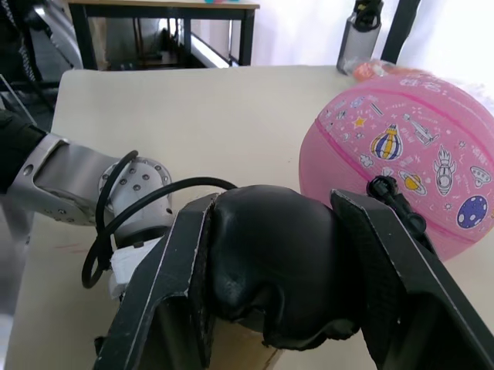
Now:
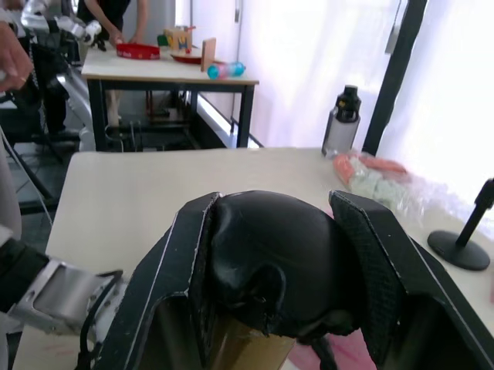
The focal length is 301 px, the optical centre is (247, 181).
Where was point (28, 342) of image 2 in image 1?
[37, 242]
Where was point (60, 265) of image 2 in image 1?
[61, 141]
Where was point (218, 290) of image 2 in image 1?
on the gripper
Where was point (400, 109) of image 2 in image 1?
[425, 14]
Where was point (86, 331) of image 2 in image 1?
[102, 213]
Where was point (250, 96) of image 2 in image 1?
[250, 23]
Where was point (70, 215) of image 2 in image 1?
[67, 128]
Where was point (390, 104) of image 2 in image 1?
[412, 10]
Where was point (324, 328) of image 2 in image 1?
on the gripper
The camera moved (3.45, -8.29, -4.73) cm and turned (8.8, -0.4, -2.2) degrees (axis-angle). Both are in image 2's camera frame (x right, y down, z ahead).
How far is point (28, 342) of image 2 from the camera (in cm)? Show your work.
Same point in image 1: (37, 242)
Lens distortion: too large to triangulate
Depth by eye ≈ 32.3 cm
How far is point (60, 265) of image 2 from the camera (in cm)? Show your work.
Same point in image 1: (61, 141)
Lens distortion: small
Corrected for the turn = (61, 141) rotated by (-8.8, 0.4, 2.2) degrees = (67, 181)
Disparity in y = 181 - 265 = -84 px
Pixels from centre = 181 - 181 = 0 px
Depth = (focal length · move down - pixels from centre · move ahead) / disparity = (301 · (-8.29) - 0 · (-4.73)) / (-84) = (-2495.29 - 0) / (-84) = -2495.29 / (-84) = 29.7 cm
